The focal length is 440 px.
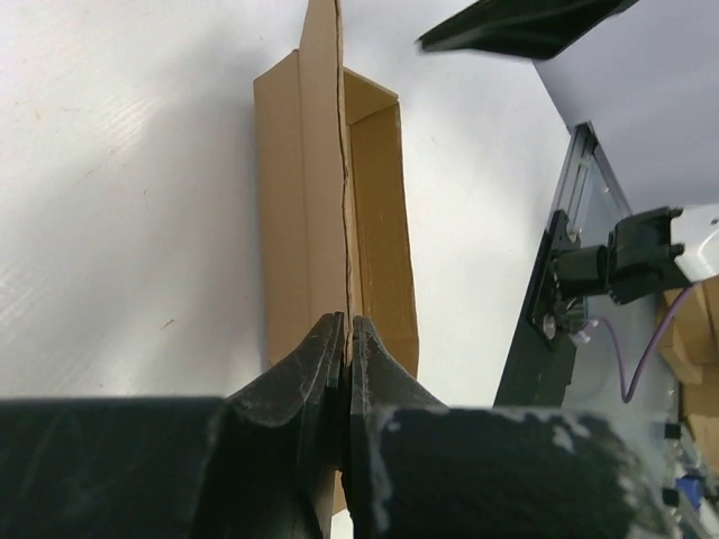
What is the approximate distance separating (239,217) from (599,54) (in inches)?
23.66

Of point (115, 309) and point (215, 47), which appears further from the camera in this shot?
point (215, 47)

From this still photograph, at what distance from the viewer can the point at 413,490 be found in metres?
0.030

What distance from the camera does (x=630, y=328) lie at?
2.426 feet

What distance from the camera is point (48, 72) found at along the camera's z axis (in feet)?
0.722

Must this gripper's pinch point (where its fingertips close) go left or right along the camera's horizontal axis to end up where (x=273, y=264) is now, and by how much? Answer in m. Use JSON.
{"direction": "left", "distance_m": 0.051}

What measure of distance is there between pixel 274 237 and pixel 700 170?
72.3 cm

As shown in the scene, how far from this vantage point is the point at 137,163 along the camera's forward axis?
243mm

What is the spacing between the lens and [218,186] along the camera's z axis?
27.4 cm

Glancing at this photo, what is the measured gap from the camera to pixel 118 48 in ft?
0.800

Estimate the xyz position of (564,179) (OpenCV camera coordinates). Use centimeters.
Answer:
(29.5, -14.0, 64.5)

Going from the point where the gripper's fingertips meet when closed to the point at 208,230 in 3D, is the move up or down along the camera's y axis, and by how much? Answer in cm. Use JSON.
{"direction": "up", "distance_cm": 4.2}

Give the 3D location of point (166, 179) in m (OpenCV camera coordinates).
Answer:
(-0.114, -0.055, 0.252)

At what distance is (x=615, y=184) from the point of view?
29.76 inches

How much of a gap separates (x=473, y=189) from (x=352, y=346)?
39.4 centimetres

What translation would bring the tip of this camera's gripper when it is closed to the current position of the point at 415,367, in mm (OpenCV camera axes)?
(41, 51, 164)

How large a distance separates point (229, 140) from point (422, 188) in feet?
0.628

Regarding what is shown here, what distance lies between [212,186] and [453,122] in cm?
28.7

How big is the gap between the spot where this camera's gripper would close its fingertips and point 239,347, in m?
0.142

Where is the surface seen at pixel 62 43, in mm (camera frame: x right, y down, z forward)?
(-157, -120, 226)

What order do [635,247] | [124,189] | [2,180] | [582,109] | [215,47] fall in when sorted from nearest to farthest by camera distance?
[2,180]
[124,189]
[215,47]
[635,247]
[582,109]

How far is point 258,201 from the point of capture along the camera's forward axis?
29.1 centimetres

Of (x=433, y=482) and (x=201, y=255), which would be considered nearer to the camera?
(x=433, y=482)

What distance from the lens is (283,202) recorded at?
259 millimetres

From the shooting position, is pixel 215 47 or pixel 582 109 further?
pixel 582 109

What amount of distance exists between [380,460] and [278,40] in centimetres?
34.9

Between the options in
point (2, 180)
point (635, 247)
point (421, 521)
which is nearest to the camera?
point (421, 521)
